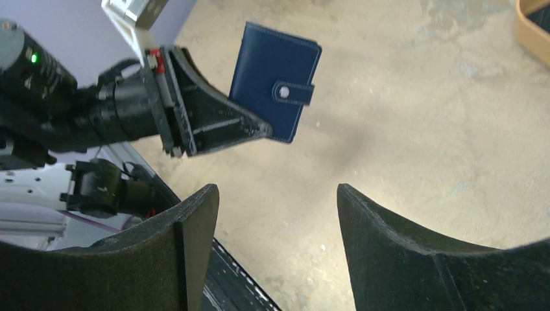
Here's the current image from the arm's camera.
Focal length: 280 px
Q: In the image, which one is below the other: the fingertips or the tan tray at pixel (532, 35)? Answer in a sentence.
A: The fingertips appear below the tan tray at pixel (532, 35) in the image.
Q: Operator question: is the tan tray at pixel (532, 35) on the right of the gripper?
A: yes
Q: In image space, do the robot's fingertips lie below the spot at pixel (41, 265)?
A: No.
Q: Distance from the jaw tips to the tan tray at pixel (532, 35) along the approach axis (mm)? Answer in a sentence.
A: Moving straight along its axis, the tool tip reaches the level of the tan tray at pixel (532, 35) after 166mm.
